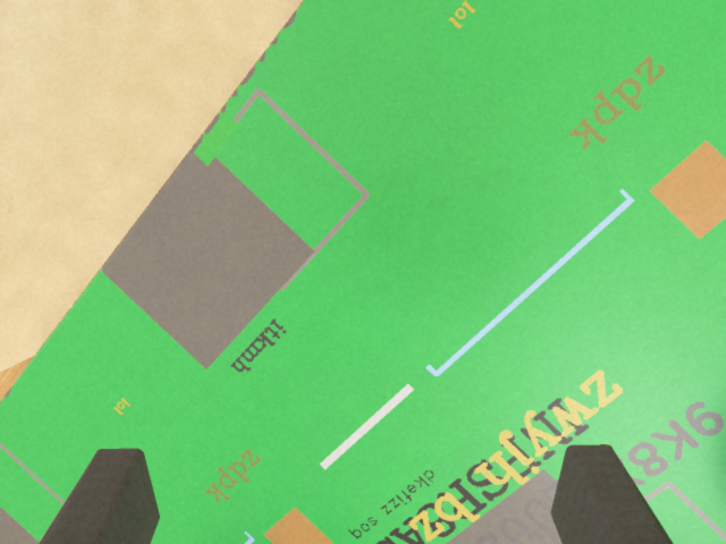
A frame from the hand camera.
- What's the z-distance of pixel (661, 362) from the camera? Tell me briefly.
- 7.0 inches or so.
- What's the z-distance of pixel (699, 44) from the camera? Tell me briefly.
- 6.1 inches or so.
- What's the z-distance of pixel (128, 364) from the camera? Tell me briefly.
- 8.6 inches or so.
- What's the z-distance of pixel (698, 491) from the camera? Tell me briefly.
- 7.3 inches or so.
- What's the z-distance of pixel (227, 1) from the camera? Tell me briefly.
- 32.1 inches or so.
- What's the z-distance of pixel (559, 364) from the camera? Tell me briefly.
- 7.3 inches or so.
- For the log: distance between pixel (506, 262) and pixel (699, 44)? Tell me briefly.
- Roughly 3.3 inches in a straight line.
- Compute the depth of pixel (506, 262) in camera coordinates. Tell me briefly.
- Close to 7.1 inches.
